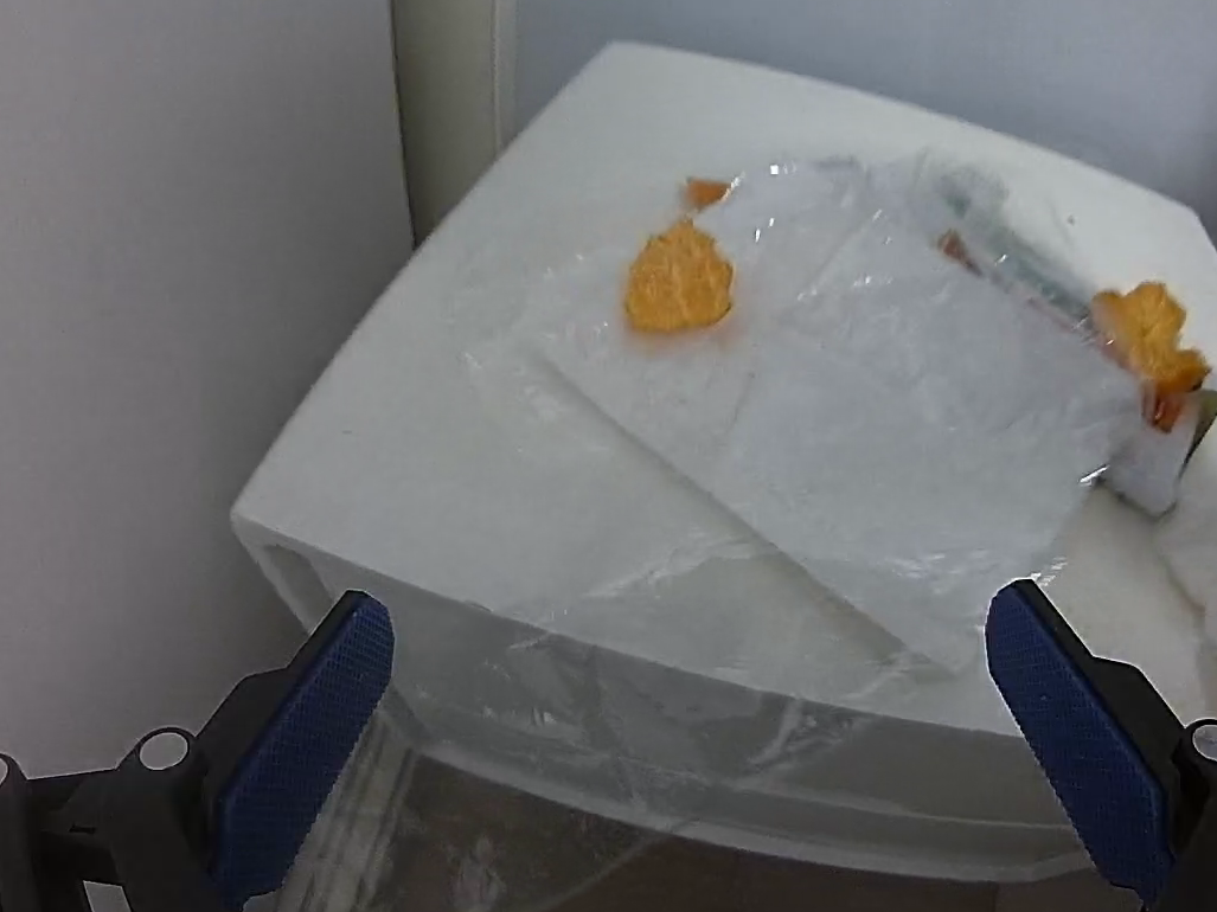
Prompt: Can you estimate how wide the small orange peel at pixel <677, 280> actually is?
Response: around 3.0 cm

